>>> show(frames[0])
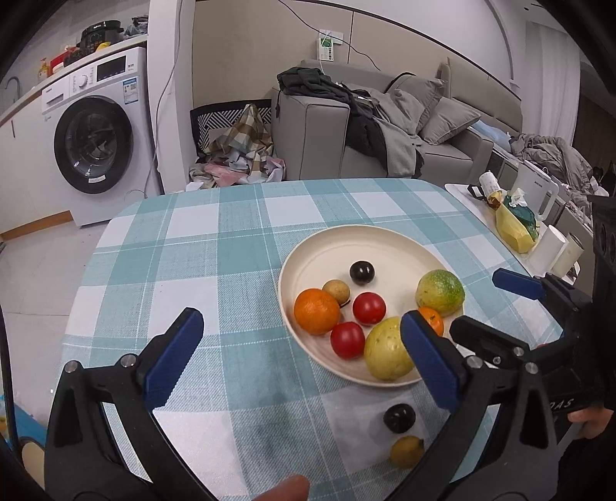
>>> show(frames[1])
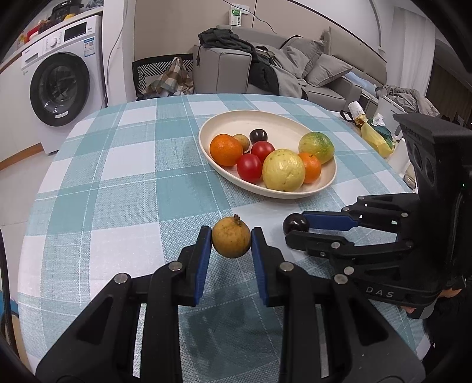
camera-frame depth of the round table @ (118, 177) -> 7.6 in
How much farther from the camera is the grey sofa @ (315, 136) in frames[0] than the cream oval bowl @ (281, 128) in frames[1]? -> 21.6 in
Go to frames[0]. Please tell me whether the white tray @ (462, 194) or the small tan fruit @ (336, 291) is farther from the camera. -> The white tray
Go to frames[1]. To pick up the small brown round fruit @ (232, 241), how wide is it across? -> 1.0 in
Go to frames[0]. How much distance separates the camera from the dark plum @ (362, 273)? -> 9.2 in
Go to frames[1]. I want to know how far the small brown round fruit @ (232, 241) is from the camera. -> 4.2 in
